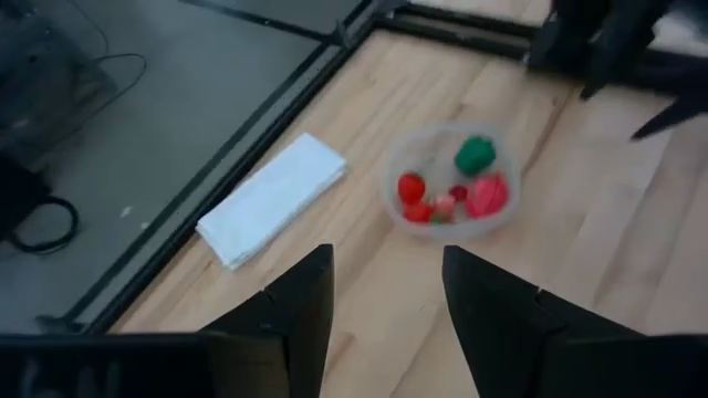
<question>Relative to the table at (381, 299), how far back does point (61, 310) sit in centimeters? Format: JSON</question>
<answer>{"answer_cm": 112.2}</answer>
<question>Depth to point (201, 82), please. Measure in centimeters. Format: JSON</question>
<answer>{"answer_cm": 217.9}</answer>
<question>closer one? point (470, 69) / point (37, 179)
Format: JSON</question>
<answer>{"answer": "point (470, 69)"}</answer>
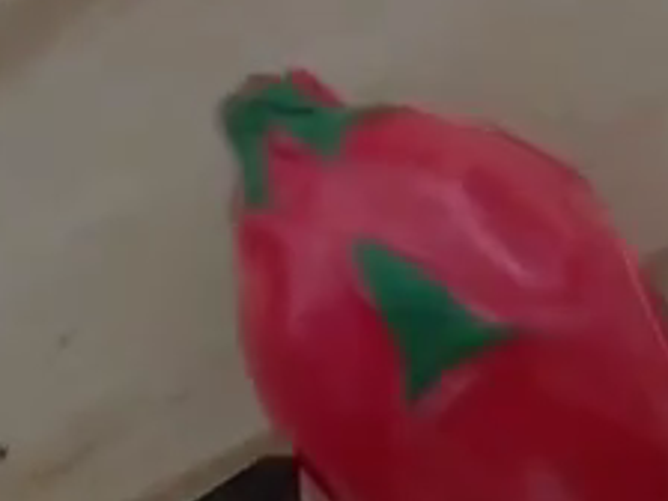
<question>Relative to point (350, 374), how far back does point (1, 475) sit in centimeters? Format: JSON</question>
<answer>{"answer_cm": 5.5}</answer>
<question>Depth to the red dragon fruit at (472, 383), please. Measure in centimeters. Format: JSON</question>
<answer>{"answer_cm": 9.5}</answer>
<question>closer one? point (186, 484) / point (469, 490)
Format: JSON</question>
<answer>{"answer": "point (469, 490)"}</answer>
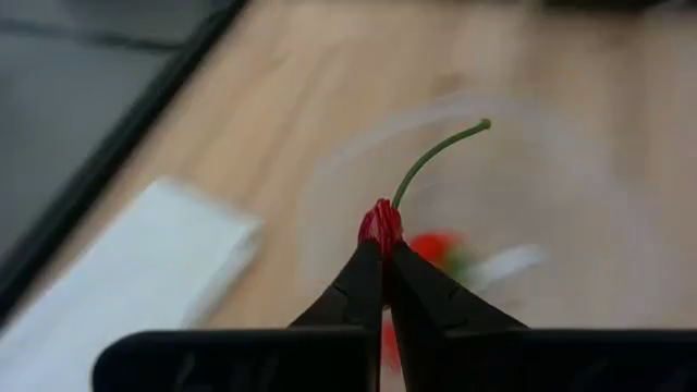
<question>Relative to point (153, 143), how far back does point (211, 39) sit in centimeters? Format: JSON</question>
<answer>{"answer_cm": 6.2}</answer>
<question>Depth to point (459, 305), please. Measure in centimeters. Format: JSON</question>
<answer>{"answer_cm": 6.6}</answer>
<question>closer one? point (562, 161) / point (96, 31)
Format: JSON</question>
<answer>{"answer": "point (562, 161)"}</answer>
